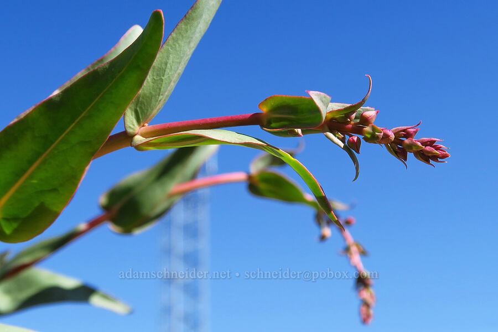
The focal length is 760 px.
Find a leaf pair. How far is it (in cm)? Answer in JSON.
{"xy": [236, 141], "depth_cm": 15.1}
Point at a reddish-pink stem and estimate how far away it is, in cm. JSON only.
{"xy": [177, 128], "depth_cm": 15.7}
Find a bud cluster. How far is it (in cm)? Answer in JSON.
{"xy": [392, 139], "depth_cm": 14.7}
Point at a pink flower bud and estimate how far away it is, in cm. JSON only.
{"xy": [404, 131], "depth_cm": 14.9}
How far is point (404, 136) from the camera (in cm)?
14.9
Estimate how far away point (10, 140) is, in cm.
15.4
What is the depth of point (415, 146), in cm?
14.6
